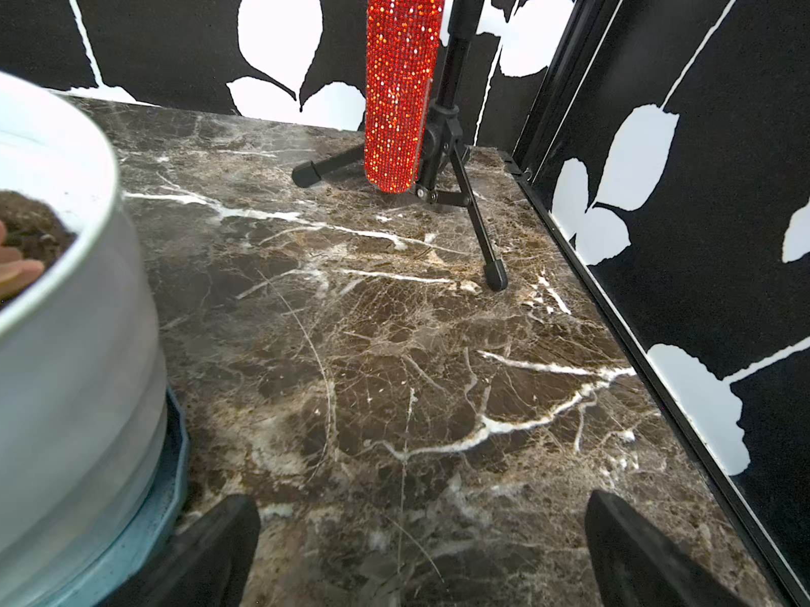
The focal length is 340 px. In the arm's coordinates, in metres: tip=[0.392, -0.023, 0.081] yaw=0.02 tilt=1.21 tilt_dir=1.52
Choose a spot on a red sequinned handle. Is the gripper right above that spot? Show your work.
Red sequinned handle: at (403, 22)
Spot straight below the gripper: (389, 554)
Error right in the picture ≈ -0.021 m, after correcting for the viewing angle (in raw pixels, the point is right of the landing spot)
Error up in the picture ≈ 0.179 m
Picture right, in the arm's axes = (cos(yaw), sin(yaw)) = (cos(0.02), sin(0.02)) = (1.000, 0.020)
Picture up, in the arm's axes = (-sin(yaw), cos(yaw)) = (-0.020, 1.000)
Move = error right × picture right + error up × picture up = -0.021 × (1.000, 0.020) + 0.179 × (-0.020, 1.000) = (-0.025, 0.179) m
New position = tip + move = (0.392, -0.023) + (-0.025, 0.179) = (0.367, 0.156) m
Distance to move = √((-0.025)² + 0.179²) = 0.181 m
Lined up (within 0.02 m)? 0.181 ≥ 0.02, so no
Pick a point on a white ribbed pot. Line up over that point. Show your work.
White ribbed pot: at (52, 382)
Spot straight below the gripper: (389, 554)
Error right in the picture ≈ -0.077 m
Error up in the picture ≈ 0.007 m
Picture right, in the arm's axes = (cos(yaw), sin(yaw)) = (cos(0.02), sin(0.02)) = (1.000, 0.020)
Picture up, in the arm's axes = (-sin(yaw), cos(yaw)) = (-0.020, 1.000)
Move = error right × picture right + error up × picture up = -0.077 × (1.000, 0.020) + 0.007 × (-0.020, 1.000) = (-0.077, 0.005) m
New position = tip + move = (0.392, -0.023) + (-0.077, 0.005) = (0.315, -0.018) m
Distance to move = √((-0.077)² + 0.005²) = 0.077 m
Lined up before the move (within 0.02 m)? 0.077 ≥ 0.02, so no
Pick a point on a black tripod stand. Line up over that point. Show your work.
Black tripod stand: at (443, 146)
Spot straight below the gripper: (389, 554)
Error right in the picture ≈ 0.019 m
Error up in the picture ≈ 0.234 m
Picture right, in the arm's axes = (cos(yaw), sin(yaw)) = (cos(0.02), sin(0.02)) = (1.000, 0.020)
Picture up, in the arm's axes = (-sin(yaw), cos(yaw)) = (-0.020, 1.000)
Move = error right × picture right + error up × picture up = 0.019 × (1.000, 0.020) + 0.234 × (-0.020, 1.000) = (0.014, 0.234) m
New position = tip + move = (0.392, -0.023) + (0.014, 0.234) = (0.406, 0.211) m
Distance to move = √(0.014² + 0.234²) = 0.234 m
Lined up before the move (within 0.02 m)? 0.234 ≥ 0.02, so no
